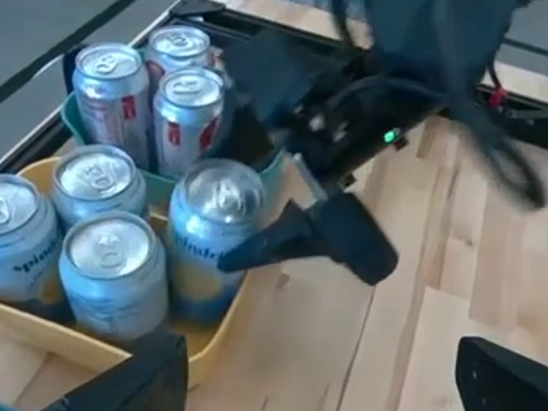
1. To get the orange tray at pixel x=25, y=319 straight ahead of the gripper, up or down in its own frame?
down
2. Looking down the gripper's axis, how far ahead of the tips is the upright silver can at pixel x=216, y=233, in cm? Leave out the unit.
21.9
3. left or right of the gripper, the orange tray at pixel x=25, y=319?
left
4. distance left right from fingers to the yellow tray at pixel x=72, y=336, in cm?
left: 13.8
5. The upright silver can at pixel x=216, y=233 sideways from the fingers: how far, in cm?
left: 5.2
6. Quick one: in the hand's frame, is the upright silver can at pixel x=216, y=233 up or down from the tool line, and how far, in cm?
down: 3.5
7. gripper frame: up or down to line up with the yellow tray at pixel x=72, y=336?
down
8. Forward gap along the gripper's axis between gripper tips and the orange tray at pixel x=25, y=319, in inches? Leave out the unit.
7.6
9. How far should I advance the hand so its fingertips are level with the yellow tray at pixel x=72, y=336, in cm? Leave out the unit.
18.2
